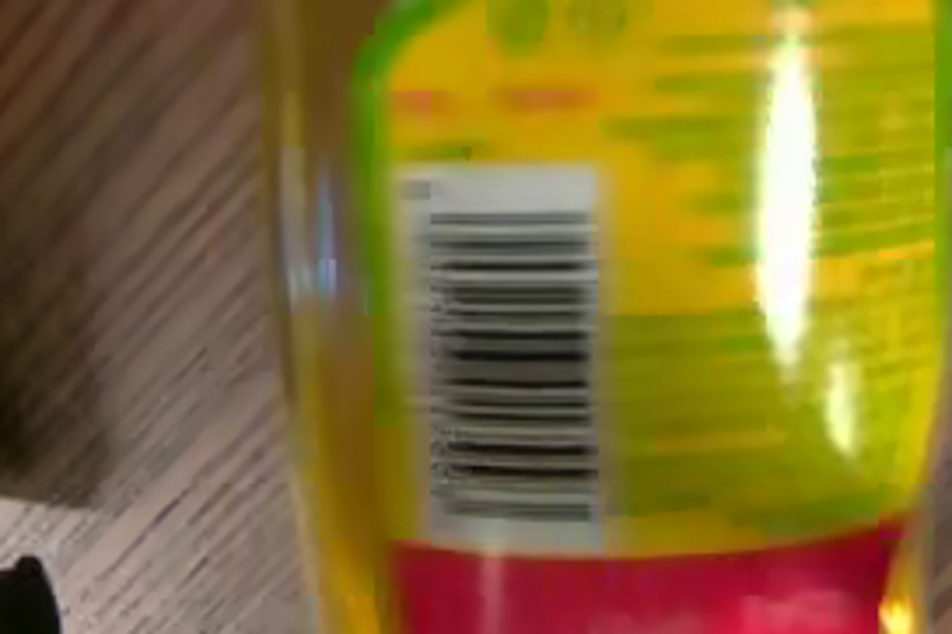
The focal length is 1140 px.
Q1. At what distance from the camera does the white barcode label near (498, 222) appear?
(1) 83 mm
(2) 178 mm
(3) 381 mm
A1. (1) 83 mm

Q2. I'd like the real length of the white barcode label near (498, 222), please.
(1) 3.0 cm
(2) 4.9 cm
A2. (1) 3.0 cm

